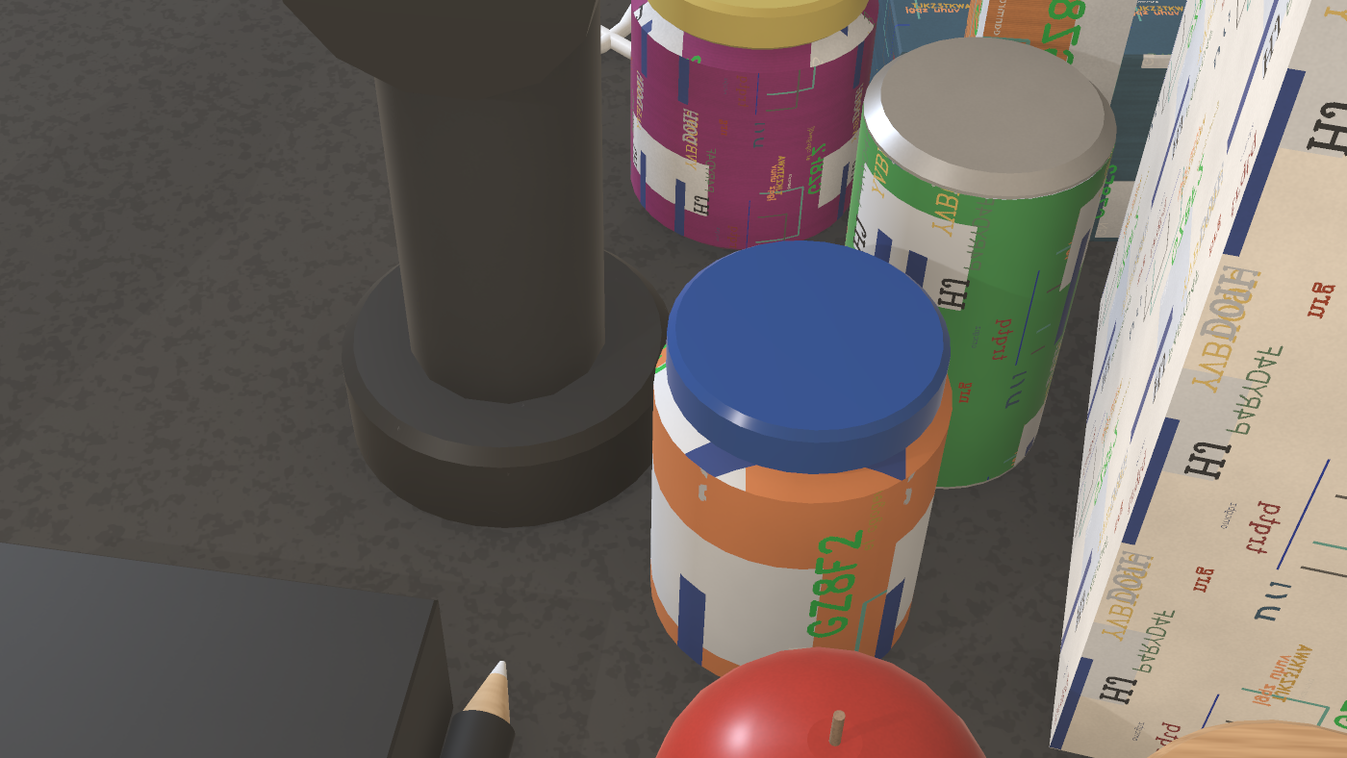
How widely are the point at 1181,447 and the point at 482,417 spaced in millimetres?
201

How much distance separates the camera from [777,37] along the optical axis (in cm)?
50.6

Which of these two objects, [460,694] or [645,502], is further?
[645,502]

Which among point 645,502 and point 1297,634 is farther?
point 645,502

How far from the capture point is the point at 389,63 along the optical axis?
1.238 ft

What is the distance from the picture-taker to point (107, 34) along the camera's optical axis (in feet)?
2.140

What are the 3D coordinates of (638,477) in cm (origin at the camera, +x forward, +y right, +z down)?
(49.6, -1.0, 2.9)

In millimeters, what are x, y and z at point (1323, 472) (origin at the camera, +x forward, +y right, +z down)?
(345, 135, 19)

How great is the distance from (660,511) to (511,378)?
0.222 ft

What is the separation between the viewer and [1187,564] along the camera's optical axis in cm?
37.5

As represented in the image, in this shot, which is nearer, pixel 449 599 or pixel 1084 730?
pixel 1084 730

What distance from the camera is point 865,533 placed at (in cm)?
39.9

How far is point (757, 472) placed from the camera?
1.271ft

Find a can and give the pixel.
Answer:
[985, 221]

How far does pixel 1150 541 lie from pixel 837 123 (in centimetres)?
21.1

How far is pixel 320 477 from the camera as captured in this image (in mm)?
500

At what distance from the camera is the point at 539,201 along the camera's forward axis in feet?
1.391

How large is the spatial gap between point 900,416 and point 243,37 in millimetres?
379
